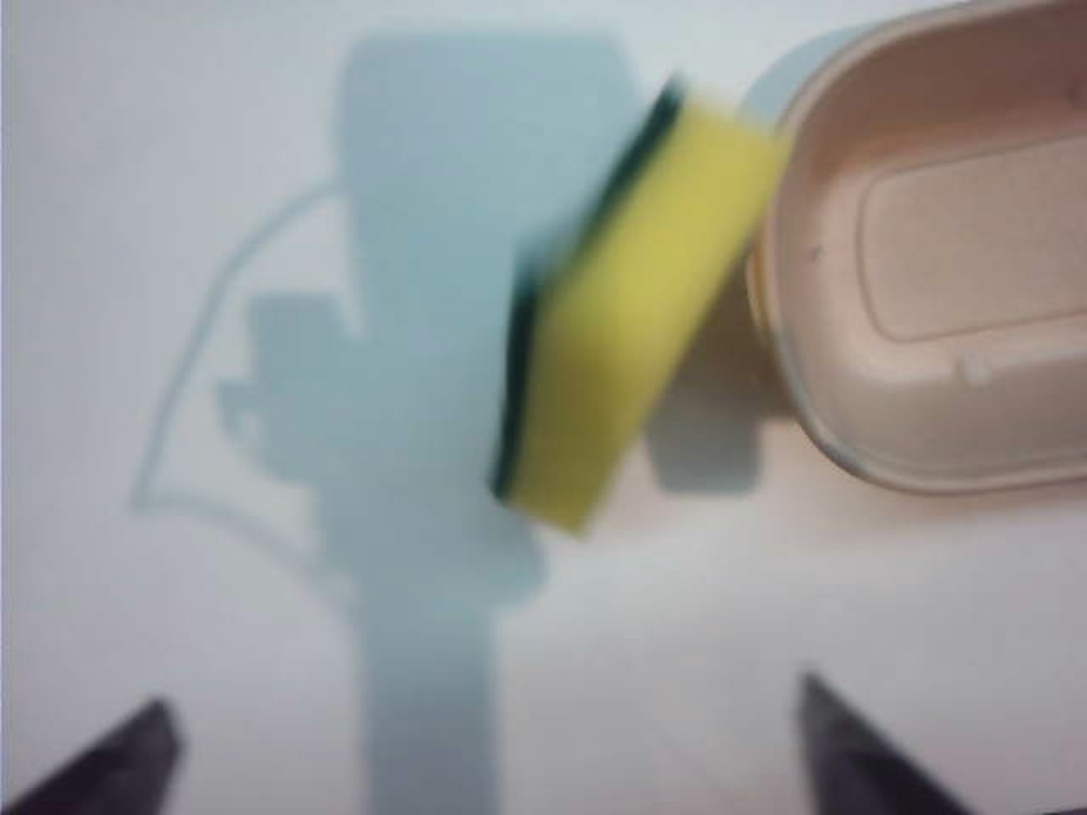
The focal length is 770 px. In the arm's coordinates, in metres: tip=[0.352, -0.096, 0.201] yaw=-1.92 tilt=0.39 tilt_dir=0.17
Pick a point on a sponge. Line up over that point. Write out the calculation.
Sponge: pixel (605, 321)
Where the gripper would land: (633, 443)
Error right in the picture ≈ 0.005 m, after correcting for the viewing angle (in raw pixels, the point is left of the landing spot)
Error up in the picture ≈ 0.047 m
Picture right, in the arm's axes = (cos(yaw), sin(yaw)) = (cos(-1.92), sin(-1.92)) = (-0.342, -0.940)
Picture up, in the arm's axes = (-sin(yaw), cos(yaw)) = (0.940, -0.342)
Move = error right × picture right + error up × picture up = 0.005 × (-0.342, -0.940) + 0.047 × (0.940, -0.342) = (0.042, -0.021) m
Target = tip + move = (0.352, -0.096) + (0.042, -0.021) = (0.394, -0.117) m
Distance to move = √(0.042² + (-0.021)²) = 0.047 m
Lined up before the move (within 0.02 m)? 0.047 ≥ 0.02, so no
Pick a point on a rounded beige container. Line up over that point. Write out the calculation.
Rounded beige container: pixel (919, 281)
Where the gripper would land: (633, 443)
Error right in the picture ≈ 0.082 m
Error up in the picture ≈ 0.055 m
Picture right, in the arm's axes = (cos(yaw), sin(yaw)) = (cos(-1.92), sin(-1.92)) = (-0.342, -0.940)
Picture up, in the arm's axes = (-sin(yaw), cos(yaw)) = (0.940, -0.342)
Move = error right × picture right + error up × picture up = 0.082 × (-0.342, -0.940) + 0.055 × (0.940, -0.342) = (0.024, -0.096) m
Target = tip + move = (0.352, -0.096) + (0.024, -0.096) = (0.376, -0.192) m
Distance to move = √(0.024² + (-0.096)²) = 0.099 m
Lined up before the move (within 0.02 m)? 0.099 ≥ 0.02, so no
